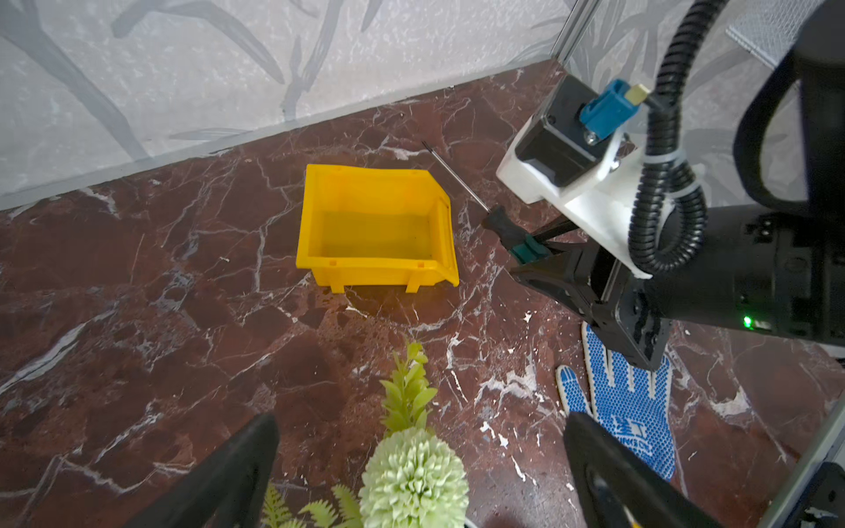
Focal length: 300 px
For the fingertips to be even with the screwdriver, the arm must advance 6.7 inches.
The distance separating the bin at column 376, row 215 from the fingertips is 13.3 inches.
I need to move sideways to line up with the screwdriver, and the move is 3.3 inches to the right.
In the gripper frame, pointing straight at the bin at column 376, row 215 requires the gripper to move down.
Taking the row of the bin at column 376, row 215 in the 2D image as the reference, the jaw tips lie below it.
